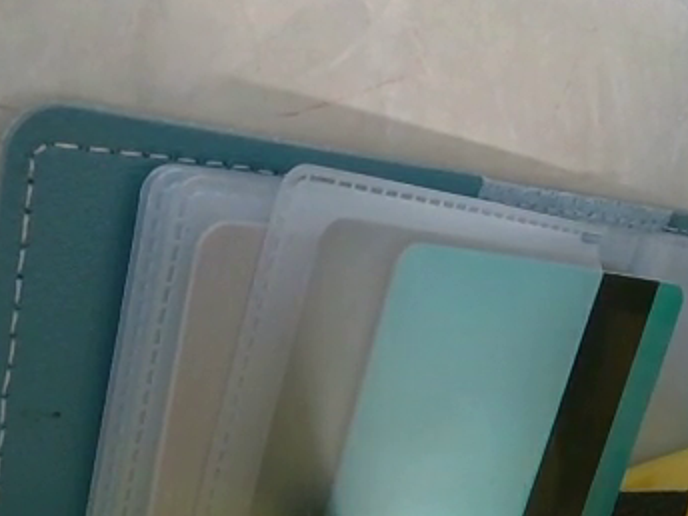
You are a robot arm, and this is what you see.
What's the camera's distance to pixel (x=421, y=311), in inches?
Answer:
3.5 in
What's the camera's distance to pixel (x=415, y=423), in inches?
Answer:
3.7 in
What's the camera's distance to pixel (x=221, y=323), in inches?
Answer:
3.1 in
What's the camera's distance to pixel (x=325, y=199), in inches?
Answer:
3.2 in
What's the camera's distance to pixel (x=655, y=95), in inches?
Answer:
4.7 in
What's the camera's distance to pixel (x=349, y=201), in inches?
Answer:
3.2 in
